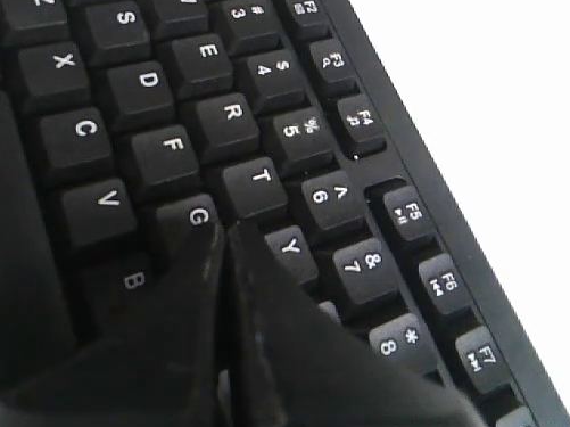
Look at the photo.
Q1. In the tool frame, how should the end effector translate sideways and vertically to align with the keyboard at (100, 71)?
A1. left by 31 millimetres and up by 40 millimetres

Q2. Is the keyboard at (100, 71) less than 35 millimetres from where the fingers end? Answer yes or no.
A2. no

